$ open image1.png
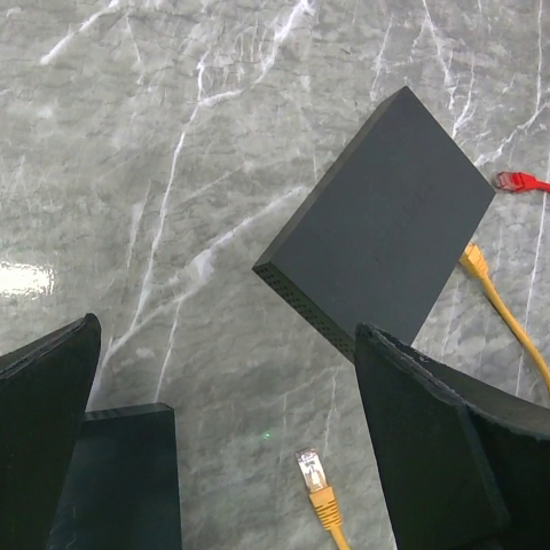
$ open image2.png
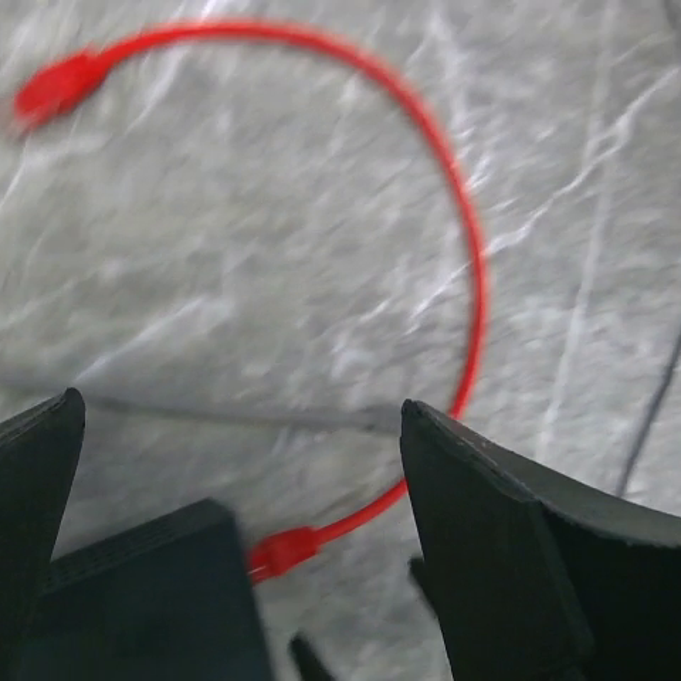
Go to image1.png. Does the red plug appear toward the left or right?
Right.
